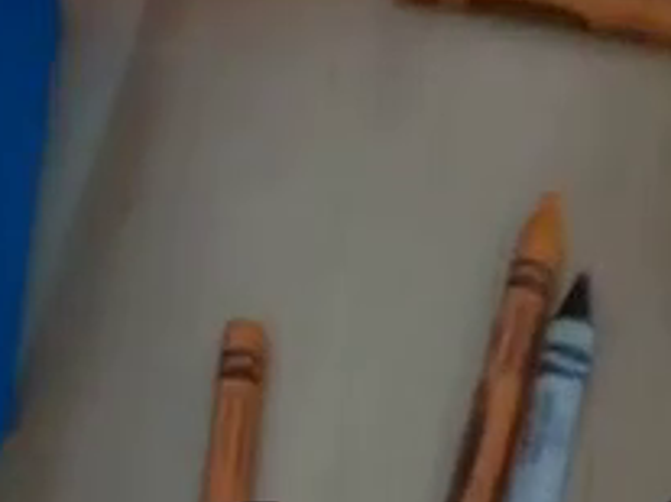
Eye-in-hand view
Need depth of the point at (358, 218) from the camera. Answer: 22.1 centimetres.
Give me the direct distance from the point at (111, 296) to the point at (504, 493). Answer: 9.6 centimetres.
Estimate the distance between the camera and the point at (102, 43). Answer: 26.7 centimetres.
